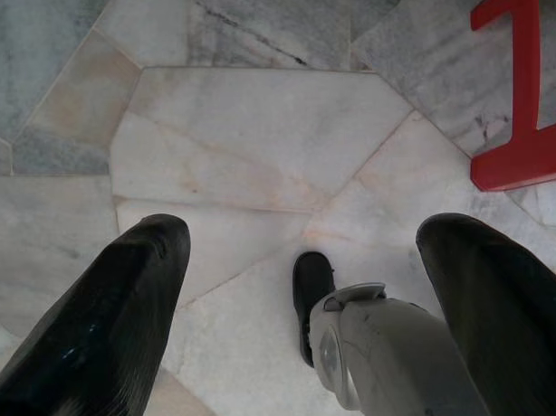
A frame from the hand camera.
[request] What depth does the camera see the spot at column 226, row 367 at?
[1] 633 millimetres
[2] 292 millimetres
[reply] 1
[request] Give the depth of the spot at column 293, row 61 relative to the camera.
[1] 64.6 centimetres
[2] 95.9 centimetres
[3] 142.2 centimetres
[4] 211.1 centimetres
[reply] 1
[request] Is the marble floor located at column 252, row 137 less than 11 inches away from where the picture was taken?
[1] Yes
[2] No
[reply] 2
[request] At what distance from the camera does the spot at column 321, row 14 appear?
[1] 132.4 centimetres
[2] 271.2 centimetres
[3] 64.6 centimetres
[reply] 3
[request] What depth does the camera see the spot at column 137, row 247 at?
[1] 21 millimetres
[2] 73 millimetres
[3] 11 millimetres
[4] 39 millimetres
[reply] 2
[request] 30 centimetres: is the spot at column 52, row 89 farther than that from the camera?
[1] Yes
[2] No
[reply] 1
